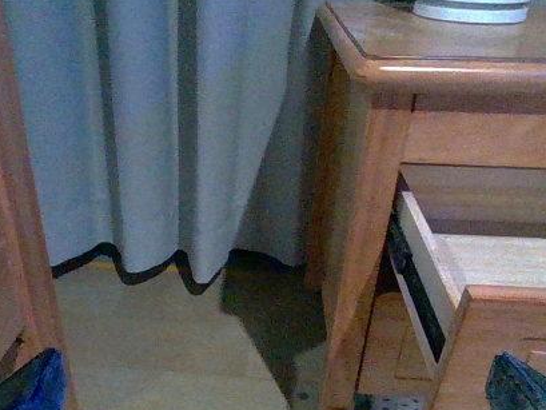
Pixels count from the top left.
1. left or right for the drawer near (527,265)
The drawer near (527,265)? right.
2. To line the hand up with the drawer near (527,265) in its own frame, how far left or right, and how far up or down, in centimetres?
Shift 25.5 centimetres right and 16.6 centimetres down.
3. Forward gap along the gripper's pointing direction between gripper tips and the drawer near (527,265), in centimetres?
Something like 32.1 centimetres.
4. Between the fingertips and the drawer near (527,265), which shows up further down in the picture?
In the picture, the fingertips appear further down.
